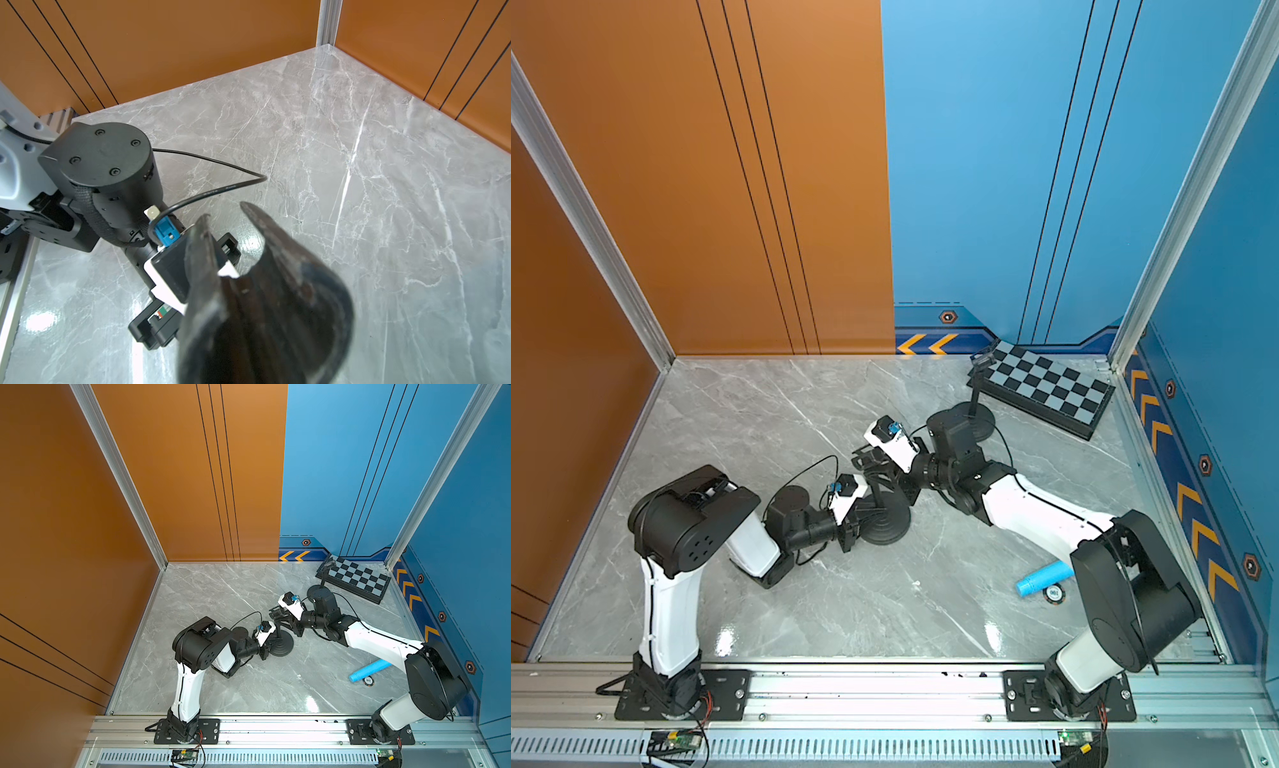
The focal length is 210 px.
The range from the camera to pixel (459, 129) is 37.3 centimetres.
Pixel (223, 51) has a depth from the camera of 56.9 centimetres.
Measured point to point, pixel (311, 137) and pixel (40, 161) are 35.9 centimetres apart.
